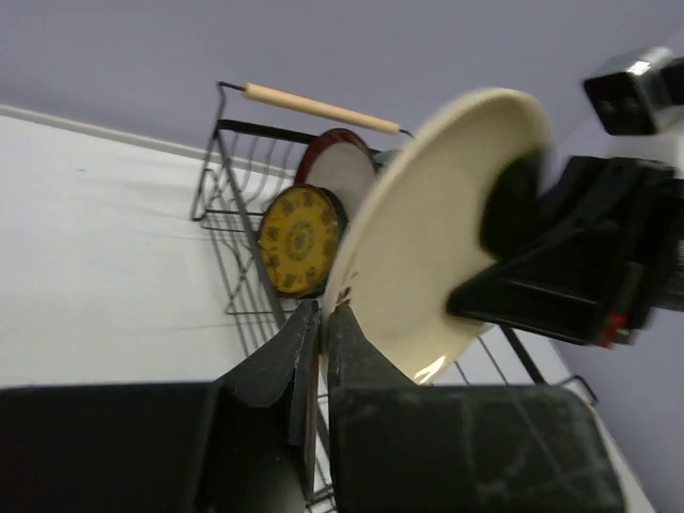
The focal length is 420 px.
### What lateral correction lines the TCP up with the cream plate located at (409, 248)? (Unit: centimetres)
Right 3.5cm.

### Does the end effector need a leftward or rightward shift to align with the yellow plate located at (300, 232)?
Left.

### Does the TCP fall short of the cream plate located at (409, 248) after 2cm along its heading? (yes/no)
Yes.

### How far the fingers are from the larger red-rimmed plate located at (336, 165)? (Unit: centimetres)
About 41.8cm.

### Still short of the yellow plate located at (300, 232) after the jaws advance 22cm straight ahead? (yes/no)
Yes.

